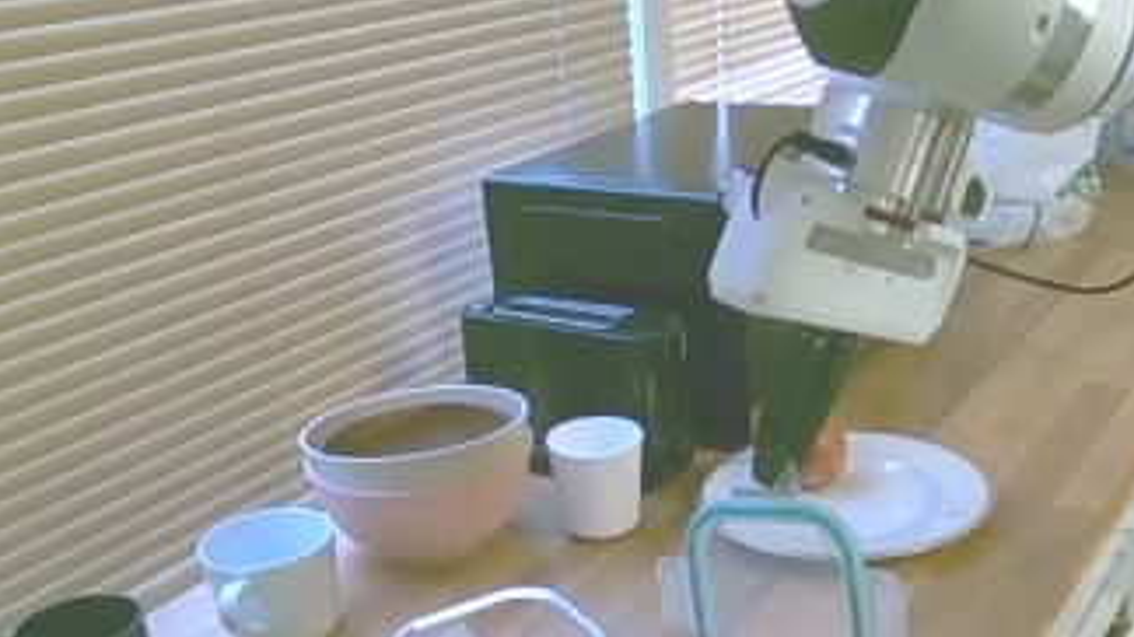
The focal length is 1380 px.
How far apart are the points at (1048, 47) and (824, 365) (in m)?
0.221
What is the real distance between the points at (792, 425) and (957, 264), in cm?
14.8
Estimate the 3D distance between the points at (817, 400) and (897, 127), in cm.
16.1
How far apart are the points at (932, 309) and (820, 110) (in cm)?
15.2
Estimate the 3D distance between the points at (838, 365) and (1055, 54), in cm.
22.4
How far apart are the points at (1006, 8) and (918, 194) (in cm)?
13.5
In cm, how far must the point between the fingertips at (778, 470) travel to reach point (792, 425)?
3.6
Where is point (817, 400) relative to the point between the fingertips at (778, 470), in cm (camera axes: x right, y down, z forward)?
2.1, -4.0, -2.0
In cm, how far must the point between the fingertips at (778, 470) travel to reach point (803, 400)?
5.1
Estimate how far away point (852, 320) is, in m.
0.788
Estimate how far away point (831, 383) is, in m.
0.812
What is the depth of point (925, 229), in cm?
79.7
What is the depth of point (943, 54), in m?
0.629
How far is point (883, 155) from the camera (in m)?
0.735
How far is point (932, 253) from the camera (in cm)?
82.7
